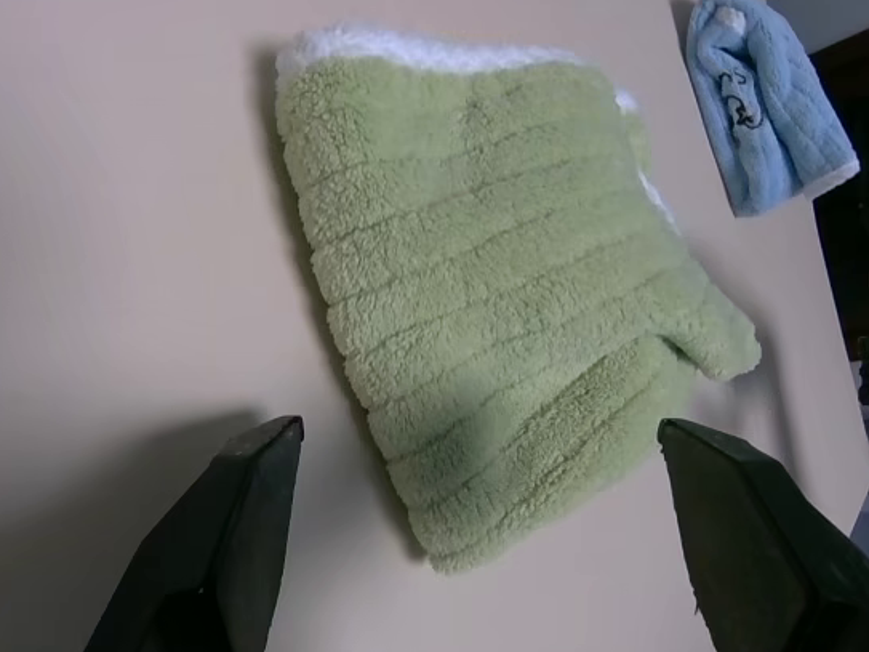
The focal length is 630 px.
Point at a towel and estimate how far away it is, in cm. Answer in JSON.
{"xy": [503, 300], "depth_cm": 15.6}
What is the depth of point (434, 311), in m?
0.147
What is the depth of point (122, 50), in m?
0.116
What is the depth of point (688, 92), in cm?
41.8
